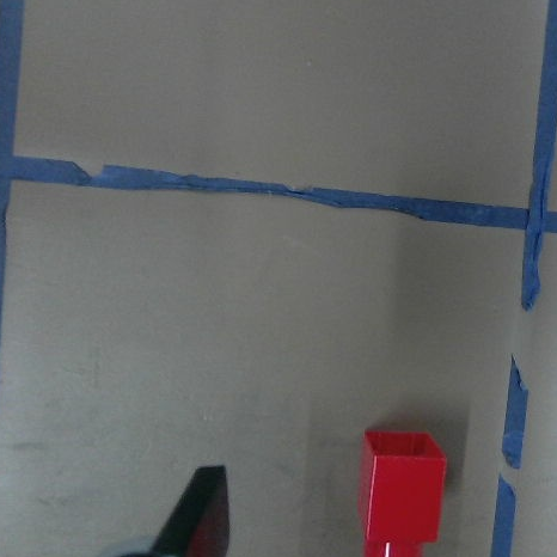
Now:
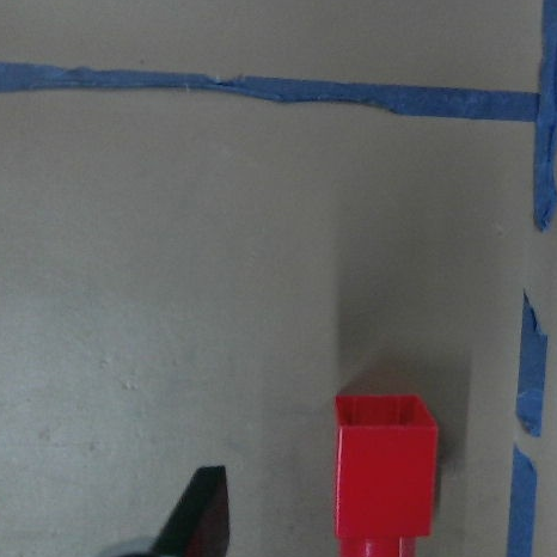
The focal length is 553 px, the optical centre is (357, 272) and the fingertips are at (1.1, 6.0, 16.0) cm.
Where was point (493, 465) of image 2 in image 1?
[482, 490]
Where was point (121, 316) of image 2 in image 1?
[204, 363]
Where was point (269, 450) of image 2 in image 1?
[311, 472]
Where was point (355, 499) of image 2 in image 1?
[382, 511]
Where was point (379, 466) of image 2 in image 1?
[402, 487]
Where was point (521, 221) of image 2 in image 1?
[512, 303]
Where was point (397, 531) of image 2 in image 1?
[411, 537]
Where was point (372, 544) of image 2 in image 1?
[391, 547]
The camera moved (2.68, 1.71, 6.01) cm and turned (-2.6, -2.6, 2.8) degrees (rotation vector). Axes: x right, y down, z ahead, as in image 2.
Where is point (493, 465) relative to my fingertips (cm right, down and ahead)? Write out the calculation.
Match in image 1: (482, 490)
Lens distortion: small, but the parallax is too slight for a reliable depth
Depth ≈ 20.7 cm
Right of the camera = (x − centre x) × depth / focal length = (493 − 357) × 20.7 / 553 = 5.1 cm
Down from the camera = (y − centre y) × depth / focal length = (465 − 272) × 20.7 / 553 = 7.2 cm
From the fingertips = (right, down, depth) − fingertips = (5.1, 7.2, 20.7) − (1.1, 6.0, 16.0) = (4.0, 1.2, 4.7) cm
Between the fingers? no
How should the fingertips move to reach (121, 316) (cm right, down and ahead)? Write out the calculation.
Match in image 1: (204, 363)
Lens distortion: small
With the camera's turn undone = (204, 363) rotated by (2.6, 2.6, -2.8) degrees = (236, 343)
Shift in x = 236 − 121 = 115 px
Pixels from centre = 236 − 357 = -121 px
Depth = (focal length × move right − pixels from centre × move ahead) / shift = (553 × 2.68 − (-121) × 6.01) / 115 = (1482.04 − (-727.21)) / 115 = 2209.25 / 115 = 19.2 cm
Right of the camera = (x − centre x) × depth / focal length = (121 − 357) × 19.2 / 553 = -8.2 cm
Down from the camera = (y − centre y) × depth / focal length = (316 − 272) × 19.2 / 553 = 1.5 cm
From the fingertips = (right, down, depth) − fingertips = (-8.2, 1.5, 19.2) − (1.1, 6.0, 16.0) = (-9.3, -4.5, 3.2) cm
Between the fingers? no
